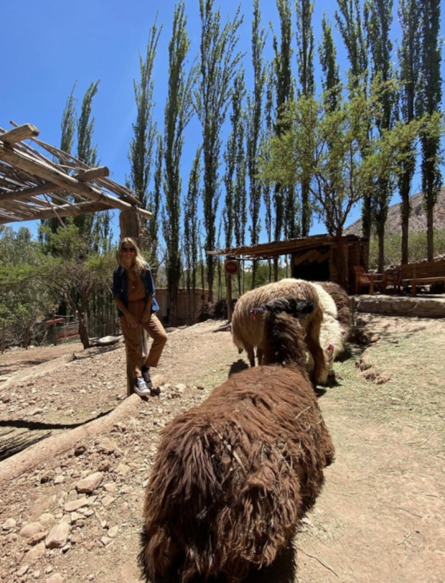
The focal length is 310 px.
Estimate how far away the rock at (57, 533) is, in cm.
195.0
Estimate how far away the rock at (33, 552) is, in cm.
185.5
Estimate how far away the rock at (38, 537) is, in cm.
197.2
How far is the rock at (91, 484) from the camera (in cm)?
240.6
